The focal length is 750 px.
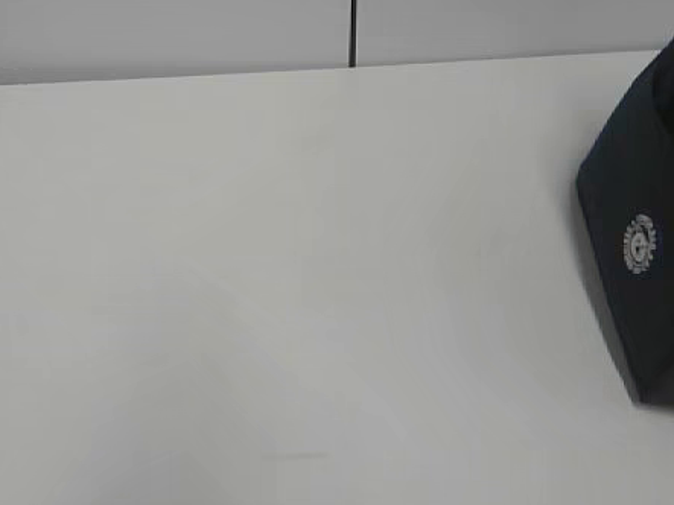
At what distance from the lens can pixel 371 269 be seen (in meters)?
0.506

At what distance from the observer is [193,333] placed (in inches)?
18.04

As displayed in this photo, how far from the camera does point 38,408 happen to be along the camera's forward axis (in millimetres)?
414

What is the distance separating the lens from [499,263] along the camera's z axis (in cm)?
51.5

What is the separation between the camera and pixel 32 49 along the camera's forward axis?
0.660 meters

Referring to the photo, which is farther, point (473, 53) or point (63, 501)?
point (473, 53)

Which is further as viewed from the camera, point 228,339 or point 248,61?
point 248,61

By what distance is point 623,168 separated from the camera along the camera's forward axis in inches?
18.43

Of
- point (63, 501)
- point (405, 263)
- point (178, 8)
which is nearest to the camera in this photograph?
point (63, 501)

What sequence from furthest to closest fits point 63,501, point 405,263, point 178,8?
point 178,8 → point 405,263 → point 63,501

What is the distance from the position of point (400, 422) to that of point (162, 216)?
0.235 meters

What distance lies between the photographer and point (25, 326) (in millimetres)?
457

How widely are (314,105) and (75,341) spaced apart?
314mm

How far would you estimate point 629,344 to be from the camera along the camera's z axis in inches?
17.20

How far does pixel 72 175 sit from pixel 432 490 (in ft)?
1.193

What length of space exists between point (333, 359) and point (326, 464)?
0.070m

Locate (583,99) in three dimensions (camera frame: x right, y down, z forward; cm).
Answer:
(22.0, -13.7, 68.2)

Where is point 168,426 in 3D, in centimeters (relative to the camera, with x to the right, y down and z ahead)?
(-9.2, 9.4, 40.8)

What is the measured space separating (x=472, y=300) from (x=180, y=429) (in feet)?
0.657

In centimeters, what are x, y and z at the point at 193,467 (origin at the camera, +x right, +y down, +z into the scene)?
(-7.4, 11.1, 39.1)

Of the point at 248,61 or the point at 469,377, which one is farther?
the point at 248,61

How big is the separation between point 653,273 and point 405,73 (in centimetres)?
35.9

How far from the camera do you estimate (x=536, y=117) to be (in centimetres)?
65.6
